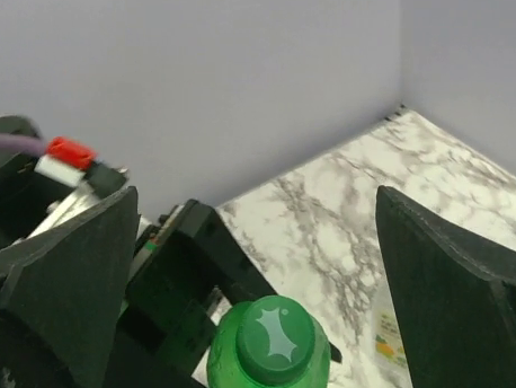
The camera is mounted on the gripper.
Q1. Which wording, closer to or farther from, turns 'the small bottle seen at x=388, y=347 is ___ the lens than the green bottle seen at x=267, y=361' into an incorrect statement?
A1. Closer to.

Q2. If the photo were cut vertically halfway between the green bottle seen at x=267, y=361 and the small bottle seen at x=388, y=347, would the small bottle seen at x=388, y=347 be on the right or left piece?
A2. Right.

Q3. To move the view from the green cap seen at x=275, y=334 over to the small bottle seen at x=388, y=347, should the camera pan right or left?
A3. Right.

